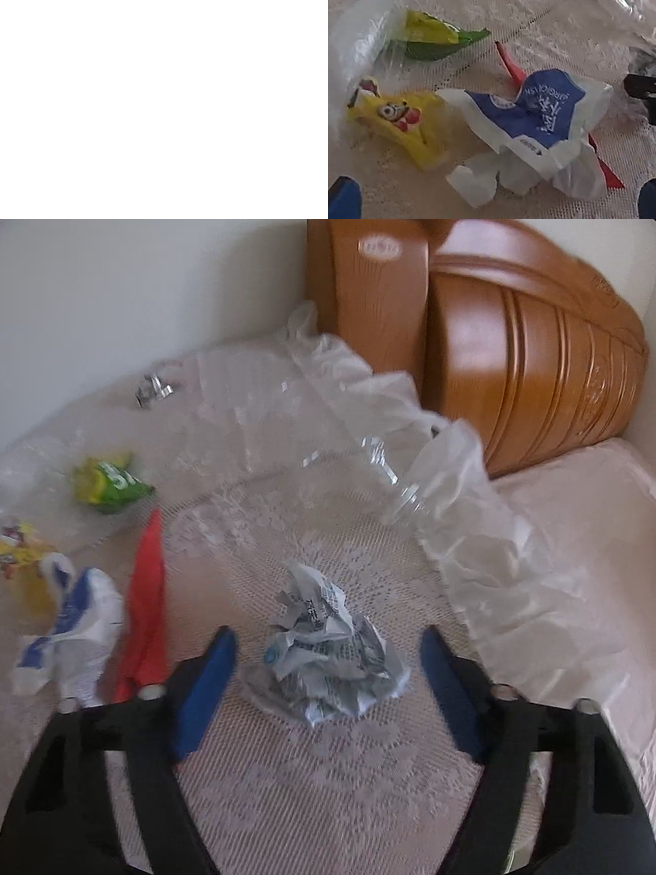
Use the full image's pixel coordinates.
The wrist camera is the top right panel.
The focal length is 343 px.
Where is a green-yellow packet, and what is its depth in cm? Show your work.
Pixel: (438, 40)
Opposite edges: (434, 61), (445, 21)
Size in the image = sqrt((445 - 434)**2 + (61 - 21)**2) = 41 px
True size ~ 3.4 cm
Depth = focal length * true size / size in the image = 343 * 3.4 / 41 = 28.4 cm
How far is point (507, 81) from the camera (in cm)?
29.2
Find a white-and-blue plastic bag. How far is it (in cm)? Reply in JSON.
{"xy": [538, 130], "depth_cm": 21.4}
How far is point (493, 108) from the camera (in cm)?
23.6
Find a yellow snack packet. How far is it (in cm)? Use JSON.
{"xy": [400, 124], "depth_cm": 20.6}
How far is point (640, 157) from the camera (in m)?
0.268
